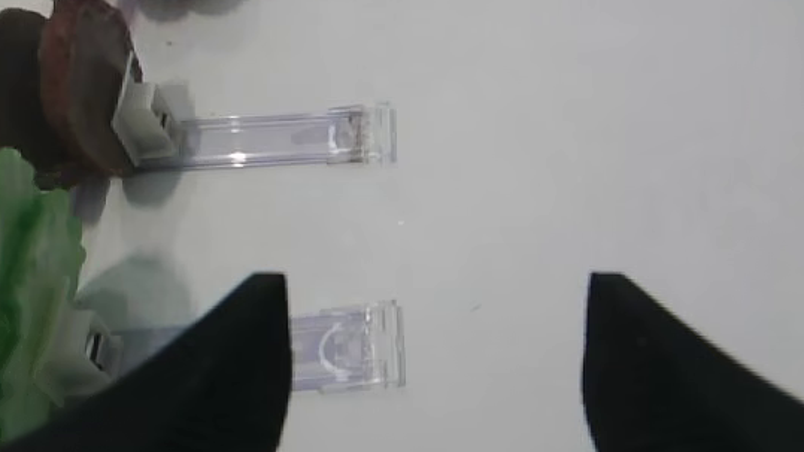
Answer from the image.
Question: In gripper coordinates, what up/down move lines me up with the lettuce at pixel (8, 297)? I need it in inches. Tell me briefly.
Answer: You'd move 2.2 in down.

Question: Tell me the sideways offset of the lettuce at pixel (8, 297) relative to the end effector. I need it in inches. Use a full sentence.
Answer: Seen from the wrist camera, the lettuce at pixel (8, 297) is offset from the fingertips by 5.3 in left.

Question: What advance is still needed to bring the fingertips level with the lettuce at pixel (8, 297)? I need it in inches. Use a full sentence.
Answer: Counting only the direction the gripper points, the lettuce at pixel (8, 297) is ahead of the jaw tips by 3.9 in.

